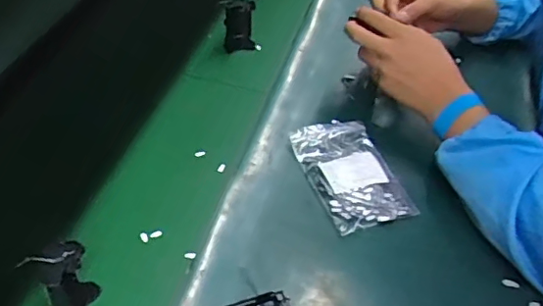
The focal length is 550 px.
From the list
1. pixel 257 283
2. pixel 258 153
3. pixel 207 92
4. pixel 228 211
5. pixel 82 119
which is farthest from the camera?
pixel 82 119

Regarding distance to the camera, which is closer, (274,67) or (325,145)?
(325,145)

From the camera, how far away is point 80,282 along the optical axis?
518 mm

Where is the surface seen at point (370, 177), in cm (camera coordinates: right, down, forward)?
(11.0, 2.7, 61.4)

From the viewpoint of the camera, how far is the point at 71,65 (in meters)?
0.814

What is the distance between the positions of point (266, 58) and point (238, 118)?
12.2 centimetres

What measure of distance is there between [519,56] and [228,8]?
16.32 inches

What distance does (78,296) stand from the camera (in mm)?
509

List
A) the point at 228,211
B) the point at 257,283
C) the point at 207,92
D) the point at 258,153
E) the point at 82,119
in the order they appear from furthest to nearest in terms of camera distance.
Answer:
1. the point at 82,119
2. the point at 207,92
3. the point at 258,153
4. the point at 228,211
5. the point at 257,283

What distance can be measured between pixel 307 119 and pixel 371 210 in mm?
173

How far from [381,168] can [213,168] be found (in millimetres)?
192

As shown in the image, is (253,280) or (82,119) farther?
(82,119)

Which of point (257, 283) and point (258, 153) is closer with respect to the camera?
point (257, 283)

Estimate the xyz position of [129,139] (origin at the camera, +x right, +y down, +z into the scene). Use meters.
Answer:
(-0.228, -0.021, 0.889)

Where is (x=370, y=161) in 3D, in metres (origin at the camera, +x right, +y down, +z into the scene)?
(0.112, 0.009, 0.630)

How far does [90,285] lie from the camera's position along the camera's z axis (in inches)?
20.35

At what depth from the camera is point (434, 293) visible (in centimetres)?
54.5

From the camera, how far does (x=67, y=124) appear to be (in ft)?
2.815

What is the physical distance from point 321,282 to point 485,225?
186 millimetres

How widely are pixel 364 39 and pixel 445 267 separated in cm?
27.7

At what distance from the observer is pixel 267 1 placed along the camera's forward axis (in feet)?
2.933

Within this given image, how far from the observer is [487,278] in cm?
55.3

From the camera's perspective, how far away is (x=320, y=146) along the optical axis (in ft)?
2.124
